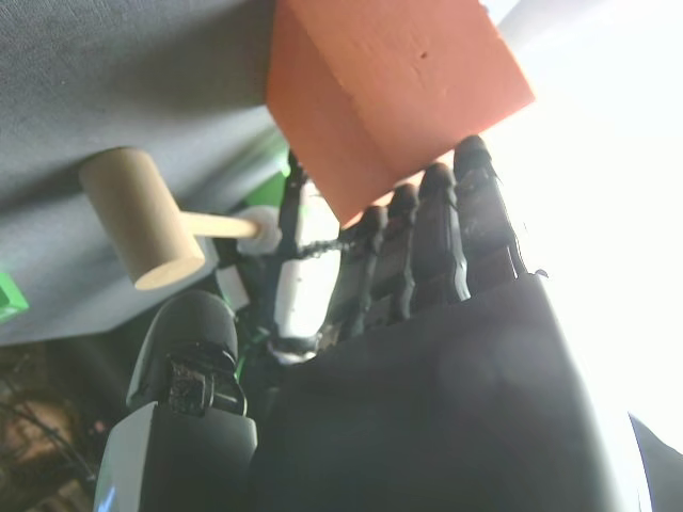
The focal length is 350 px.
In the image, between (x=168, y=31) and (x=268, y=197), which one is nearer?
(x=168, y=31)

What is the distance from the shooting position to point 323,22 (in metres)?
0.163

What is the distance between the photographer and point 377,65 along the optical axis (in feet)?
0.545

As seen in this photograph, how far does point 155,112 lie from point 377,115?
0.400 feet

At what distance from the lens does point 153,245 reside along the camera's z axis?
197mm

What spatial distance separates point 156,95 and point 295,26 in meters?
0.078

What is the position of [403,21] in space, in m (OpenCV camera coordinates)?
(0.019, -0.122, 0.170)

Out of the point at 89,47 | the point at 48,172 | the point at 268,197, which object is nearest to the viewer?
the point at 89,47

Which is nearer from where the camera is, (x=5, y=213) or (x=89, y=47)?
(x=89, y=47)

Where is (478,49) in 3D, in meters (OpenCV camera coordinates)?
(0.058, -0.114, 0.179)

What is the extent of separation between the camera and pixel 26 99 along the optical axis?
0.436 feet

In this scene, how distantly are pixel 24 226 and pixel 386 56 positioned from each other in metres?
0.234

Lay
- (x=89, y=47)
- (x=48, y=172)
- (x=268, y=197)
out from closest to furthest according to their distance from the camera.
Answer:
(x=89, y=47)
(x=48, y=172)
(x=268, y=197)

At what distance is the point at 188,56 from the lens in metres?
0.165

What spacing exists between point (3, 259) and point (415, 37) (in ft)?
0.962

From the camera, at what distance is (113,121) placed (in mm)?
175

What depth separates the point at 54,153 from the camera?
0.555 feet

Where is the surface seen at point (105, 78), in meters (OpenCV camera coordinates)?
(-0.111, -0.083, 0.148)

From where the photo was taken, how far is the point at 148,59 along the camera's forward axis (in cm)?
15.3

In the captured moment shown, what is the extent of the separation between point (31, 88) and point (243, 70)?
0.340 feet

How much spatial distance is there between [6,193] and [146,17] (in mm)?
121

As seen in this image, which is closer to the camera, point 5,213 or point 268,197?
point 5,213

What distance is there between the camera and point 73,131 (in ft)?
0.539
